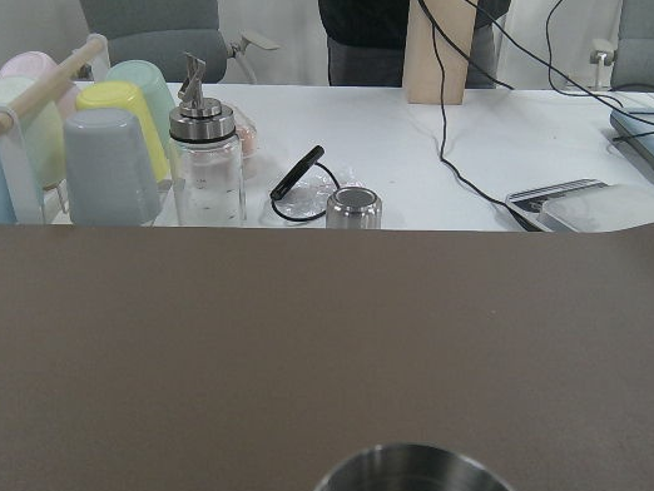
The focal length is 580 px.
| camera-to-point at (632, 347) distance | 34 centimeters |
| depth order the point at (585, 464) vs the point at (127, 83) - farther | The point at (127, 83) |
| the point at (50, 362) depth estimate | 31 centimeters |
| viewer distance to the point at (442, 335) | 34 centimeters |
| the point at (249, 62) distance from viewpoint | 221 centimeters |
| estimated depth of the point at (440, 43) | 95 centimeters |
